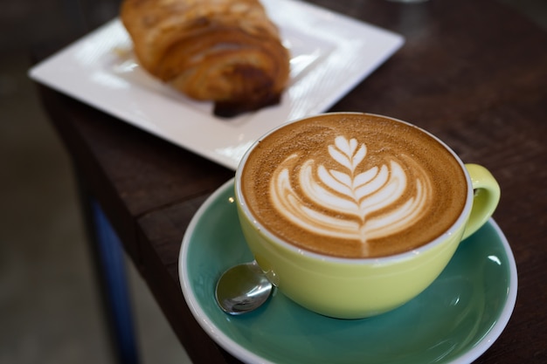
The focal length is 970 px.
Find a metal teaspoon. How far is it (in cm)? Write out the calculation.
Pixel: (242, 289)
Opposite edges: (218, 303), (265, 276)
Apparent size = √((265 - 218)² + (303 - 276)²) = 54 px
Actual size ≈ 2.6 cm
Depth = focal length · actual size / apparent size = 970 · 2.6 / 54 = 46.7 cm
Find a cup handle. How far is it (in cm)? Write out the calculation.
Pixel: (481, 197)
Opposite edges: (472, 234), (484, 168)
Apparent size = √((484 - 472)² + (234 - 168)²) = 67 px
Actual size ≈ 3.3 cm
Depth = focal length · actual size / apparent size = 970 · 3.3 / 67 = 47.8 cm
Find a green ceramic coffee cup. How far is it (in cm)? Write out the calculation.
Pixel: (358, 272)
Opposite edges: (240, 217), (492, 212)
Apparent size = √((492 - 240)² + (217 - 212)²) = 252 px
Actual size ≈ 11.4 cm
Depth = focal length · actual size / apparent size = 970 · 11.4 / 252 = 43.9 cm
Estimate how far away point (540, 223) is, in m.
0.55
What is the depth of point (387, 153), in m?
0.48
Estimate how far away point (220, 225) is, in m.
0.50
